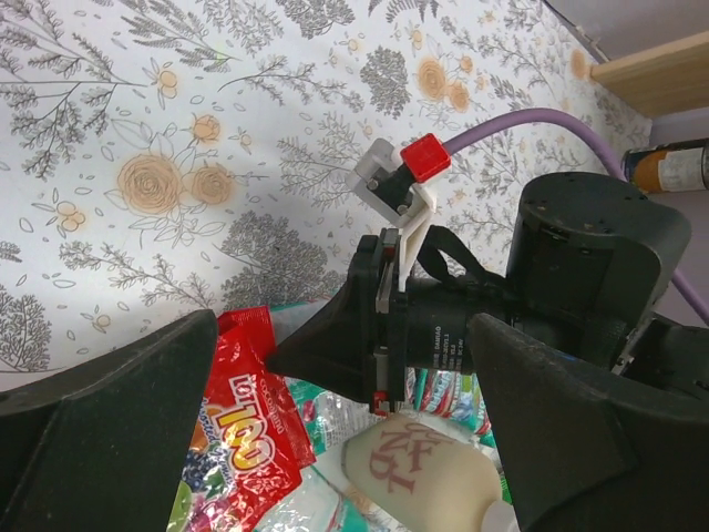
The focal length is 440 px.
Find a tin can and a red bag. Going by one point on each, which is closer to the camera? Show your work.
Tin can: at (676, 166), depth ≈ 60.7 cm
Red bag: at (249, 449), depth ≈ 28.4 cm
Depths: 28.4 < 60.7
Answer: red bag
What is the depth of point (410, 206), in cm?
22.2
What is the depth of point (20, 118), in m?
0.244
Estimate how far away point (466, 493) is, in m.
0.301
